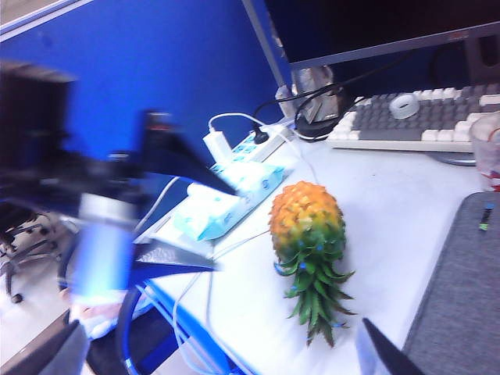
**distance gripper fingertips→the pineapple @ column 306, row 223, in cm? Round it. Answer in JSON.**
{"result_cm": 35}

